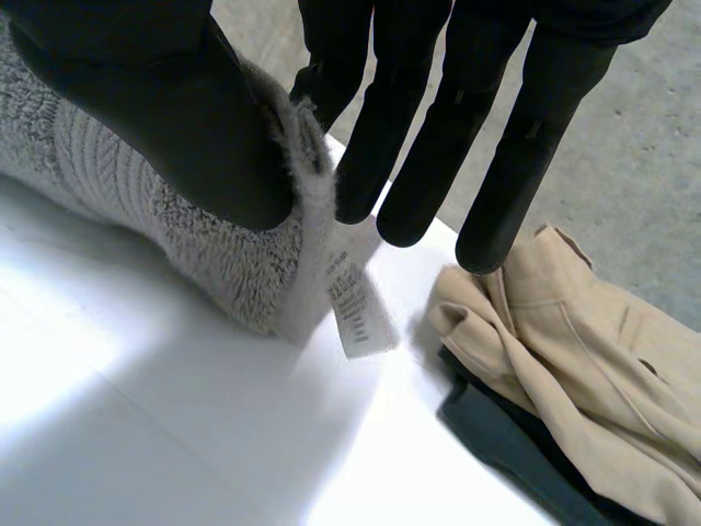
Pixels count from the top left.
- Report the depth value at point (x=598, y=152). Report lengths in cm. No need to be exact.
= 56
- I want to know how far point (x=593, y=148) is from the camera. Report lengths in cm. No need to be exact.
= 56
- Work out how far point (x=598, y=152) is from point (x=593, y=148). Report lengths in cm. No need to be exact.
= 1
